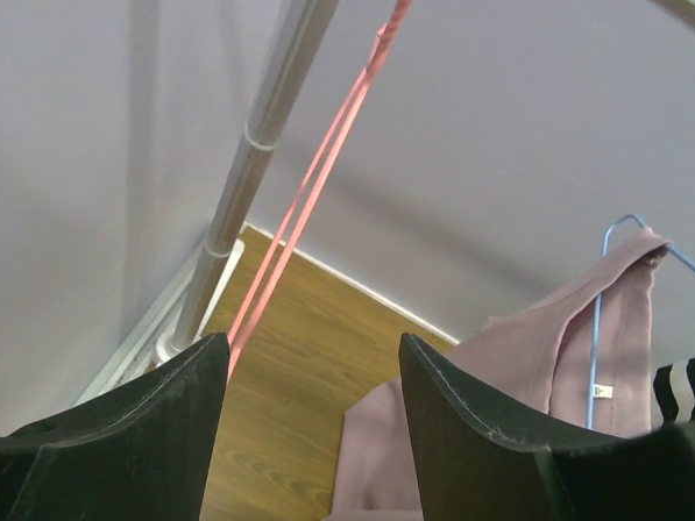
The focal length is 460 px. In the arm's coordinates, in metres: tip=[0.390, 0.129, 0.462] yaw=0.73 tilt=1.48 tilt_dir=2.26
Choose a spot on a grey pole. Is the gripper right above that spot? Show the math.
Grey pole: pixel (253, 151)
Where the gripper would land: (166, 513)
Offset right in the image ≈ -0.019 m (measured in the arm's xy plane; from this camera angle, the point appears right of the landing spot)
Offset up in the image ≈ 0.151 m
Image right, in the arm's axes = (cos(yaw), sin(yaw)) = (cos(0.73), sin(0.73)) = (0.745, 0.667)
Image up, in the arm's axes = (-sin(yaw), cos(yaw)) = (-0.667, 0.745)
Move = offset right × image right + offset up × image up = -0.019 × (0.745, 0.667) + 0.151 × (-0.667, 0.745) = (-0.115, 0.100) m
New position = tip + move = (0.390, 0.129) + (-0.115, 0.100) = (0.275, 0.229) m
Length of the move = √((-0.115)² + 0.100²) = 0.152 m
Lined up (within 0.02 m)? 0.152 ≥ 0.02, so no
